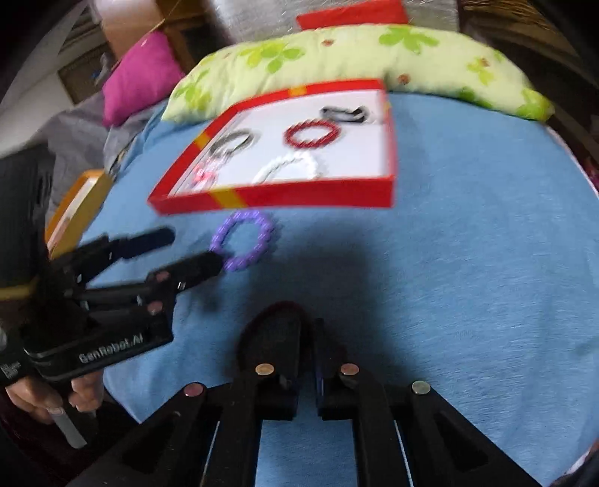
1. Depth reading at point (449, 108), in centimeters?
23.4
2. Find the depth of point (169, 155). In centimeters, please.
37.2
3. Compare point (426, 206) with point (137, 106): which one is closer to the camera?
point (426, 206)
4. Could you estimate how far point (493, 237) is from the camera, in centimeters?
12.9
